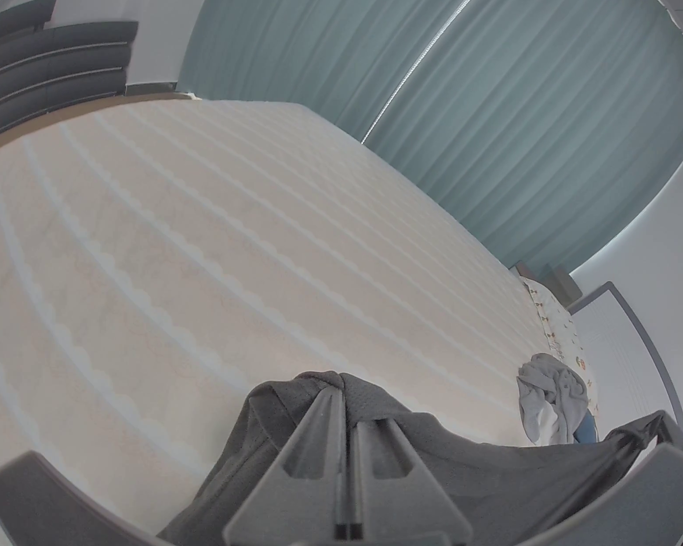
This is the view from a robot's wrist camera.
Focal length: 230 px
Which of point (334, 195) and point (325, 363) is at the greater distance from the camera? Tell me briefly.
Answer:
Of point (334, 195) and point (325, 363), the more remote from the camera is point (334, 195).
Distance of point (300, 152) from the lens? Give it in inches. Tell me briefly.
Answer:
Relative to the camera, point (300, 152) sits at a depth of 21.7 inches.
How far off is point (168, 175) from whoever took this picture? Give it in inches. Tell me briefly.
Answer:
Looking through the camera, point (168, 175) is about 10.8 inches away.
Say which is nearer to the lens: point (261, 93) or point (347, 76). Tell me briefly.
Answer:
Measured from the camera, the closer of point (261, 93) and point (347, 76) is point (347, 76).
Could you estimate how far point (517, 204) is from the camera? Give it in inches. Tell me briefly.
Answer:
The distance from the camera to point (517, 204) is 44.6 inches.
